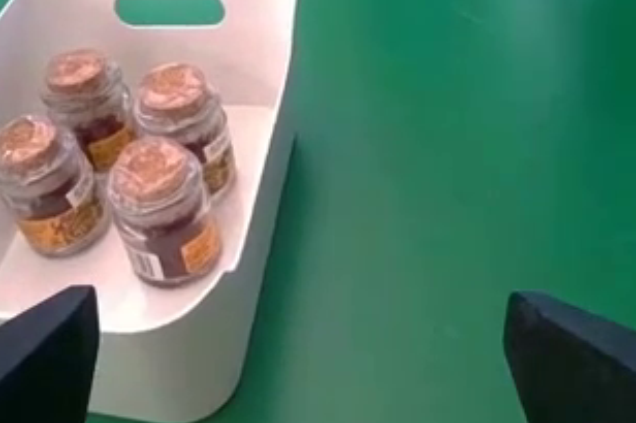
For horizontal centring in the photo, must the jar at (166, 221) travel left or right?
right
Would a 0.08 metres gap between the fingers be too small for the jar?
no
